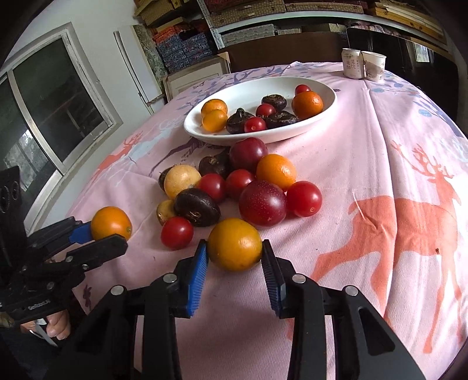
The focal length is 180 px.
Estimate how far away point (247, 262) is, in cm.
11.0
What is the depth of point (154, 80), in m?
1.256
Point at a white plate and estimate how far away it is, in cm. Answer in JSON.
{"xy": [246, 95], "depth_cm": 34.1}
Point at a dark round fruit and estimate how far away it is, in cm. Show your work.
Location: (262, 201)
Endpoints: (238, 204), (286, 204)
Span in pixels = 286 − 238 = 48 px
Real span ≈ 3.5 cm
Depth = focal length × real span ÷ span in pixels = 180 × 3.5 ÷ 48 = 13.1 cm
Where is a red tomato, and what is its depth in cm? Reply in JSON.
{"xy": [304, 195], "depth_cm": 13.0}
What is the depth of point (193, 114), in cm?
30.4
